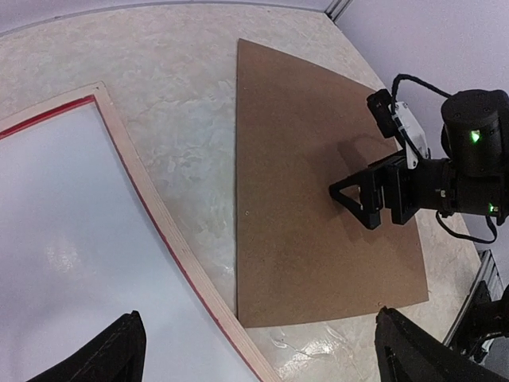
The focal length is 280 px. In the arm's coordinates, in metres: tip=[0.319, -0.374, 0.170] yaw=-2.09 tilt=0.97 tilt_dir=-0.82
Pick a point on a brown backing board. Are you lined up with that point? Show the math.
Brown backing board: at (312, 266)
Going straight down, the gripper lands at: (186, 322)
Offset right in the picture: about 0.135 m
Offset up in the picture: about 0.061 m
Picture right, in the arm's axes = (cos(yaw), sin(yaw)) = (cos(-2.09), sin(-2.09)) = (-0.496, -0.868)
Picture up, in the arm's axes = (-sin(yaw), cos(yaw)) = (0.868, -0.496)
Move = offset right * picture right + offset up * picture up = 0.135 * (-0.496, -0.868) + 0.061 * (0.868, -0.496) = (-0.014, -0.147) m
Goal = tip + move = (0.319, -0.374) + (-0.014, -0.147) = (0.305, -0.521) m
Length of the move = sqrt((-0.014)^2 + (-0.147)^2) = 0.148 m
Lined up (within 0.02 m)? 0.148 >= 0.02, so no
